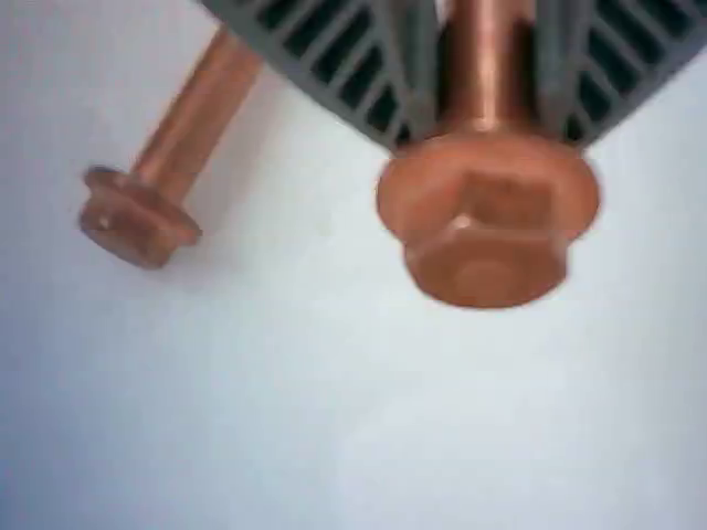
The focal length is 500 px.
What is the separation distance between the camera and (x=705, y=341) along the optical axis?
194mm

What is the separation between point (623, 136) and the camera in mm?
181

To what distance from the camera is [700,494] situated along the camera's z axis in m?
0.210

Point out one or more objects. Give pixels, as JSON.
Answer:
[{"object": "copper bolt", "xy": [486, 215]}]

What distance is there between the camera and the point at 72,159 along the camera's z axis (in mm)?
211
